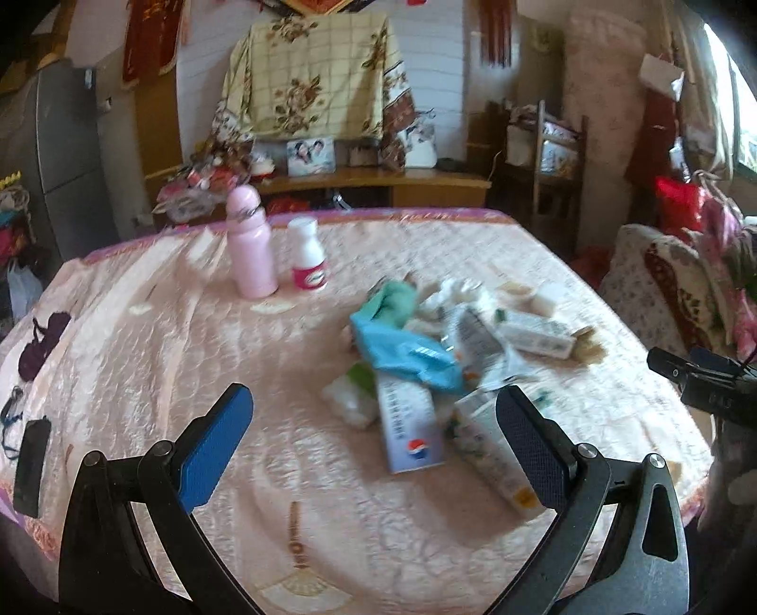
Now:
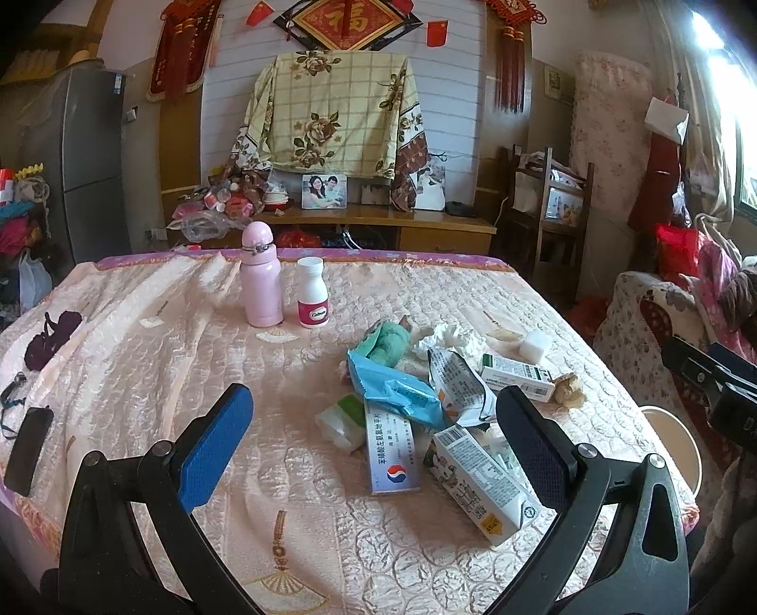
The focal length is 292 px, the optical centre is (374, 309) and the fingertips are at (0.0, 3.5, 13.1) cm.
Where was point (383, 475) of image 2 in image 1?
[403, 452]
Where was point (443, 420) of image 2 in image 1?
[464, 385]
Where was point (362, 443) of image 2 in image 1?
[375, 417]
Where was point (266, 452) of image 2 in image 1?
[271, 436]
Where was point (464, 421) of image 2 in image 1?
[487, 384]
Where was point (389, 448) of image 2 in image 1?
[407, 420]
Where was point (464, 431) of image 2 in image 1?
[488, 396]
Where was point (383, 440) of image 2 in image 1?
[400, 412]
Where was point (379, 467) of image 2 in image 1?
[397, 442]
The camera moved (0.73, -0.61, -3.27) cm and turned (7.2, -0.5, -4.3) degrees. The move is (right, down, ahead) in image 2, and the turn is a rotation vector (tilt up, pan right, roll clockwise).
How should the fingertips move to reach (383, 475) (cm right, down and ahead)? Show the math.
In image 1: (403, 452)
Lens distortion: too large to triangulate
Estimated depth ≈ 22.7 cm
Right of the camera ≈ 0.8 cm
Down from the camera ≈ 14.6 cm
From the fingertips = (right, down, depth) − fingertips = (0.8, 14.6, 22.7) − (0.0, 3.5, 13.1) = (0.8, 11.1, 9.6) cm
Between the fingers? no
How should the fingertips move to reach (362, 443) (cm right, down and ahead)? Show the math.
In image 1: (375, 417)
Lens distortion: too large to triangulate
Estimated depth ≈ 26.8 cm
Right of the camera ≈ -1.2 cm
Down from the camera ≈ 13.2 cm
From the fingertips = (right, down, depth) − fingertips = (-1.2, 13.2, 26.8) − (0.0, 3.5, 13.1) = (-1.2, 9.7, 13.7) cm
Between the fingers? no
